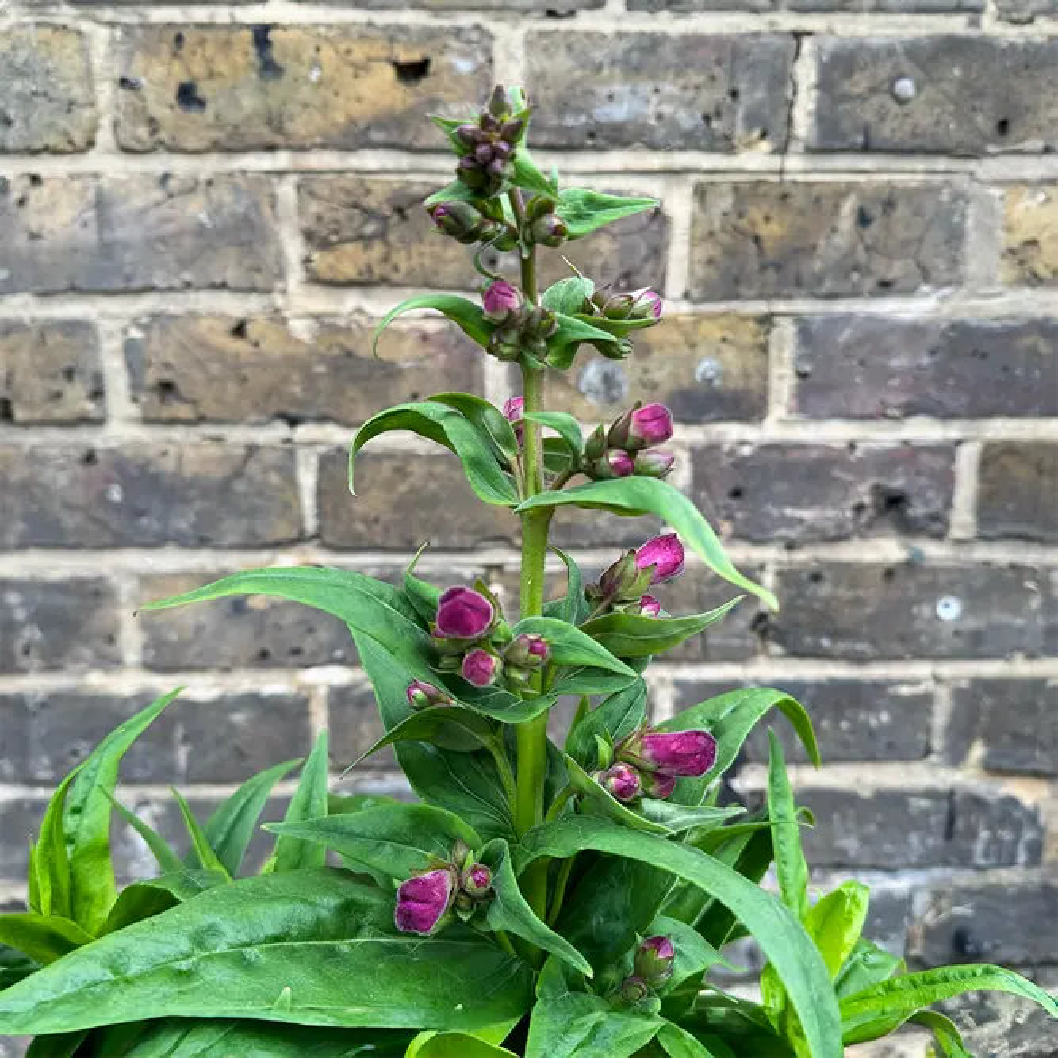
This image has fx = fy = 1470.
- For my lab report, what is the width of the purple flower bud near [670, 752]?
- About 1.6cm.
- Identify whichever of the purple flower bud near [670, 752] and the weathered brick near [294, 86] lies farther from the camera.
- The weathered brick.
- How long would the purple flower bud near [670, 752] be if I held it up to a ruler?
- About 3.7cm.
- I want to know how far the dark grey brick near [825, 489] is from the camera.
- About 98.6cm.
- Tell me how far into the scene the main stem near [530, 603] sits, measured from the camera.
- About 54.8cm.
